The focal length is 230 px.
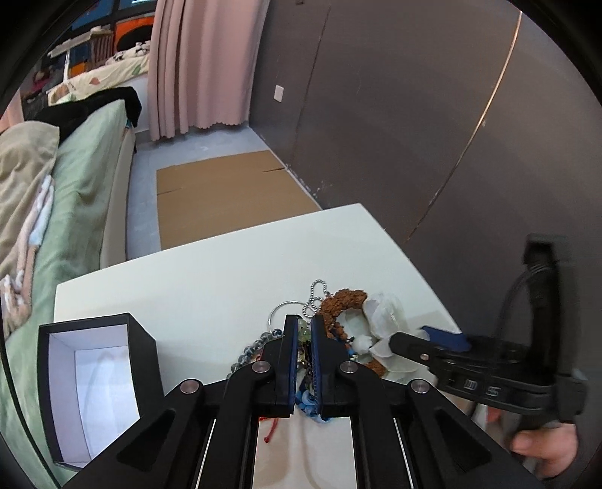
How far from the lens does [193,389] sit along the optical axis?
0.064 metres

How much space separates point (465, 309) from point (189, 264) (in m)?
0.669

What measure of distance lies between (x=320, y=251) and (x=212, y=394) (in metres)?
0.216

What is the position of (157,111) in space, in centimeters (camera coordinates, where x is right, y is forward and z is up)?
(-87.2, 97.2, 90.7)

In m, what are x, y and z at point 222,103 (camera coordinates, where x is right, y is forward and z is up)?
(-0.525, 1.193, 1.033)

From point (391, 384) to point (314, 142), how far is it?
102.3 centimetres

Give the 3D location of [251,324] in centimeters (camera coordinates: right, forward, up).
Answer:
(-4.6, 20.2, -5.7)

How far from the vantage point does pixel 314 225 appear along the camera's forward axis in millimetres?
293

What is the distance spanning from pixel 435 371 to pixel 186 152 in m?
1.479

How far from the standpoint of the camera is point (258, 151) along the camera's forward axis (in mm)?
1268

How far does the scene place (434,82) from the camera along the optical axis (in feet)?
1.300

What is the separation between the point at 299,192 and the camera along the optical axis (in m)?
1.068

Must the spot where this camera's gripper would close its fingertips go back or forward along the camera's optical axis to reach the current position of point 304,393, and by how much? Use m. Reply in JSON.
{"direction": "forward", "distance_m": 0.028}

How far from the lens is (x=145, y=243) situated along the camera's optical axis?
733mm

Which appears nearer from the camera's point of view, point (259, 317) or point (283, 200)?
point (259, 317)

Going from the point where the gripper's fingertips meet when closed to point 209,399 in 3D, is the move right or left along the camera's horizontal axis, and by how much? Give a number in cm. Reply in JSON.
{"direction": "left", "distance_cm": 3.2}

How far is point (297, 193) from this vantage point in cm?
106.1

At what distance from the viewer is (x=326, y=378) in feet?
0.247

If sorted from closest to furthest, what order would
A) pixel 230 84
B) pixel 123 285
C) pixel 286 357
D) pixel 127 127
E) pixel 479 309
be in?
pixel 286 357 → pixel 123 285 → pixel 479 309 → pixel 127 127 → pixel 230 84

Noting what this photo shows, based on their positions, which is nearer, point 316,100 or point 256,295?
point 256,295

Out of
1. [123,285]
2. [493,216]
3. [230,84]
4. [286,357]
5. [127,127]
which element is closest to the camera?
[286,357]

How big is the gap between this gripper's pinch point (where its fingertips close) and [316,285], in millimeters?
111

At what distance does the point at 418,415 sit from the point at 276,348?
0.062 m

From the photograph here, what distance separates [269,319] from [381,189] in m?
0.641

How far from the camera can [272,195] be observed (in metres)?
1.023

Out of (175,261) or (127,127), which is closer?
(175,261)

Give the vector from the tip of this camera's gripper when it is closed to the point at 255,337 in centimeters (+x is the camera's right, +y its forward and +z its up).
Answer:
(-4.1, 6.4, -3.3)
